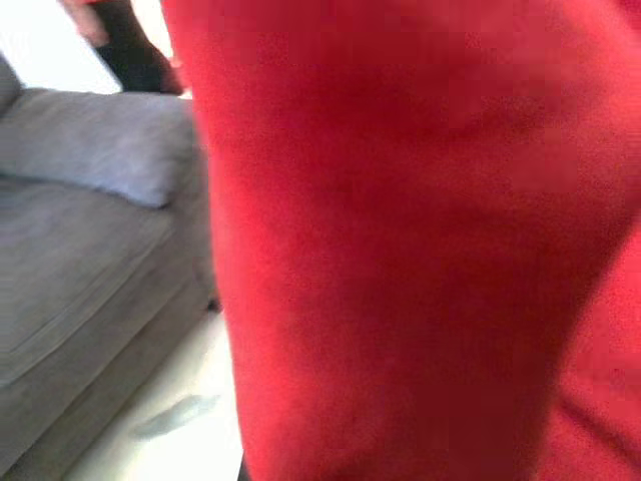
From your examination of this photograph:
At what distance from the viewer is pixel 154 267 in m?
0.81

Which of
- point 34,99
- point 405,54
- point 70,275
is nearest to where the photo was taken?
point 405,54

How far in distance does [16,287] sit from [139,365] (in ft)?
1.03

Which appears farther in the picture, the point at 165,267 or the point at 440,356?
the point at 165,267

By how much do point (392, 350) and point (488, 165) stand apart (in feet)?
0.10

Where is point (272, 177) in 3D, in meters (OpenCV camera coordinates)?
(-0.008, -0.009, 0.063)

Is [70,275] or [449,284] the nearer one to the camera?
[449,284]

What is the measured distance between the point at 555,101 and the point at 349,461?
64mm

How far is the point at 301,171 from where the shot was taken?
2.44 inches

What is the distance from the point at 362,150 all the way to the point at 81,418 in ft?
3.03

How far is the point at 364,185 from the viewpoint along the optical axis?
62mm

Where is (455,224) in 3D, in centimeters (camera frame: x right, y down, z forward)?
(2.0, -0.2, 6.1)

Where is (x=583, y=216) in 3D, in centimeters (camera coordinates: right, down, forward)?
(3.6, -0.3, 5.6)

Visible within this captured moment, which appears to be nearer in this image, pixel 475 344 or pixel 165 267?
pixel 475 344

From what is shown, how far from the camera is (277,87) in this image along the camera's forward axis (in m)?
0.08

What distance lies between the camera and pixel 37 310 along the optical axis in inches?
25.82

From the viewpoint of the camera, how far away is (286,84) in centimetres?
8.1

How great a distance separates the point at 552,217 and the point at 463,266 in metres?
0.01

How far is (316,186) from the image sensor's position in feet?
0.20

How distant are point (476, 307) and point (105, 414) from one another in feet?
3.23

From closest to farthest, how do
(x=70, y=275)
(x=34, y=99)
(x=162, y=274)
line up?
(x=70, y=275)
(x=162, y=274)
(x=34, y=99)

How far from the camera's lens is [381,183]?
6.2 centimetres

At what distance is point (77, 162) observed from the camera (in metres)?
0.86
